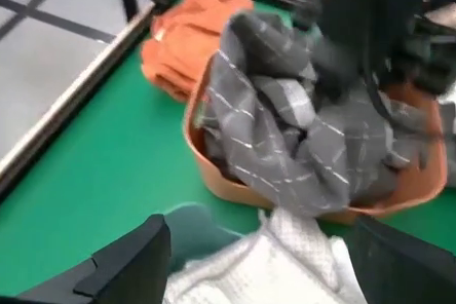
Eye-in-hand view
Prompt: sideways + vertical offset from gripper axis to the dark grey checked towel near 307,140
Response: 0.064 m right; 0.022 m down

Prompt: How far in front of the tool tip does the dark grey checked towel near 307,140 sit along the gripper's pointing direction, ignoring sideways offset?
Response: 0.210 m

